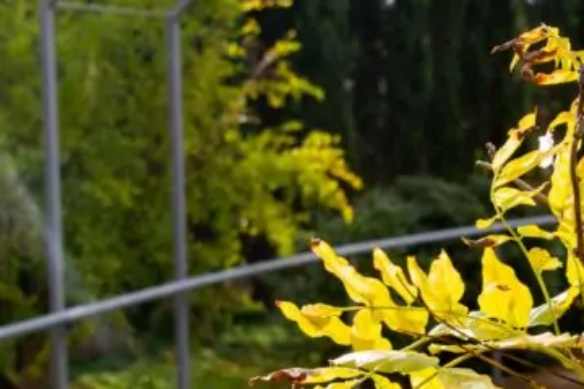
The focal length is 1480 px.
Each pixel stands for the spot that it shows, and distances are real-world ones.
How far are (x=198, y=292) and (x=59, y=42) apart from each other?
121 cm

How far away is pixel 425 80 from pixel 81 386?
288 centimetres

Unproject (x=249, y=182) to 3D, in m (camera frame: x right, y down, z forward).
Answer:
(-0.18, -0.05, 6.21)

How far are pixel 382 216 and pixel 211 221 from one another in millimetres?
1379

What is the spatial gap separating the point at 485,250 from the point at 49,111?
3783 millimetres

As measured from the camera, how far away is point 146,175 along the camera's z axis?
20.5 feet

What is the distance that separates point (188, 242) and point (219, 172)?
0.33 meters

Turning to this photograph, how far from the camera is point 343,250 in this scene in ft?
13.3

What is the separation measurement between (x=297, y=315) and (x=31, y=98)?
5398 mm

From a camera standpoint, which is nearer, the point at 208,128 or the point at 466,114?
the point at 208,128

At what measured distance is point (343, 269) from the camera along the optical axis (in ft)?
2.35

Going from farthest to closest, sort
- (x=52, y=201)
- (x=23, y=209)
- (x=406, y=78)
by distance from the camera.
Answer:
1. (x=406, y=78)
2. (x=23, y=209)
3. (x=52, y=201)

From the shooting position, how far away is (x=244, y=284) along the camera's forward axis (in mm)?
7347

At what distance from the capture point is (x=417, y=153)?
904cm

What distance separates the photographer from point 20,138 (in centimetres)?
608

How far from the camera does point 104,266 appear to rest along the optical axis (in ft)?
19.4

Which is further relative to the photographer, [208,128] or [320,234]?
[320,234]

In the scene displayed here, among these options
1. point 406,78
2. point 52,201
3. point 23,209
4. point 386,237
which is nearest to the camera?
point 52,201

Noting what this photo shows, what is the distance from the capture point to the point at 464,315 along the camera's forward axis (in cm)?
72

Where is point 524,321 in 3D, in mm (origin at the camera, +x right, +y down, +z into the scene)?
(114, 63, 718)

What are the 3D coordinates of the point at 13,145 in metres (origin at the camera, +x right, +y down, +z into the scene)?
(-1.11, -0.20, 6.01)

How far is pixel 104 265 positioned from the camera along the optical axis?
19.4ft

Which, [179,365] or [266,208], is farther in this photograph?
[266,208]
